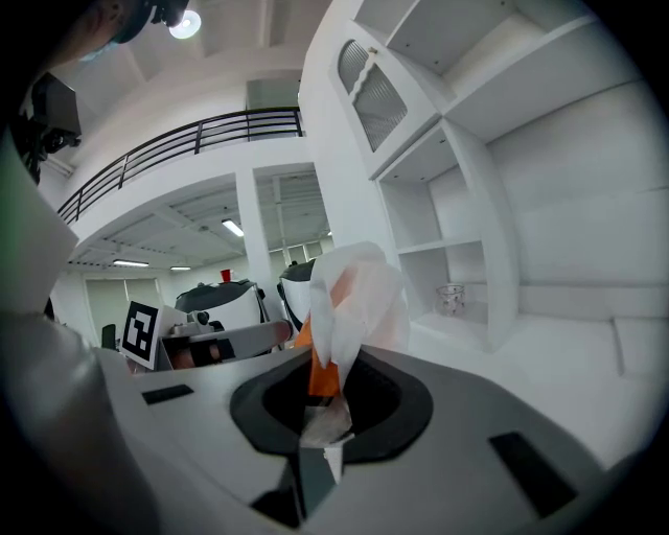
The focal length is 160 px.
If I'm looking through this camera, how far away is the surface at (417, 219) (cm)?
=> 51 cm.
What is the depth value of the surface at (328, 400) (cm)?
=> 8 cm.
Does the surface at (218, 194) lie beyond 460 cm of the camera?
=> No.
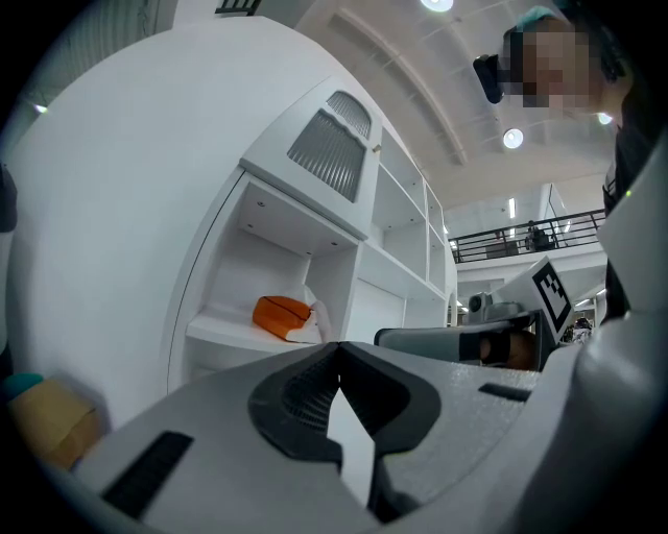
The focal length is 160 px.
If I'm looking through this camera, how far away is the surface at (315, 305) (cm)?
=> 31 cm.
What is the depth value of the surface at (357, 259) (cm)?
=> 36 cm.
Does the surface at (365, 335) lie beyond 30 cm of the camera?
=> Yes.
